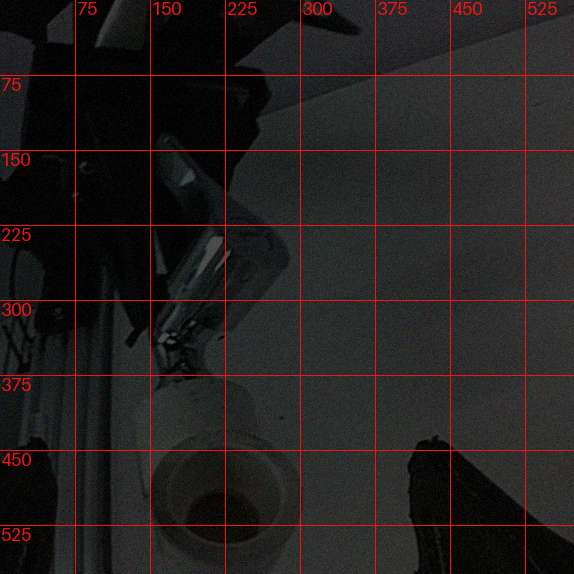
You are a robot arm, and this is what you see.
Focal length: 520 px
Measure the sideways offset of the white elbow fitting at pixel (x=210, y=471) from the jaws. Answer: 7 mm left
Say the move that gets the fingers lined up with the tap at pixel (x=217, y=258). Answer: 5 mm left, then 9 mm up
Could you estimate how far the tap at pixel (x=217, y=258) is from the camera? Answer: 150 mm
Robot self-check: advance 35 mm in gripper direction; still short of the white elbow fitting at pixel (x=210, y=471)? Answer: No
